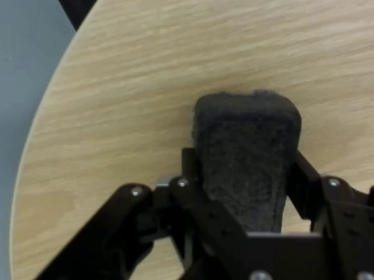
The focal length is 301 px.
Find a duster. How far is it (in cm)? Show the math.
Position in the image: (247, 157)
Endpoints: (196, 155), (293, 163)
Size in pixels = sqrt((293 - 196)**2 + (163 - 155)**2) = 97 px
Physical size ~ 4.7 cm
Depth = focal length * physical size / size in pixels = 301 * 4.7 / 97 = 14.6 cm
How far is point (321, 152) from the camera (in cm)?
18.1
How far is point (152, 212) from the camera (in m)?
0.115
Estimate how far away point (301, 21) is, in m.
0.151
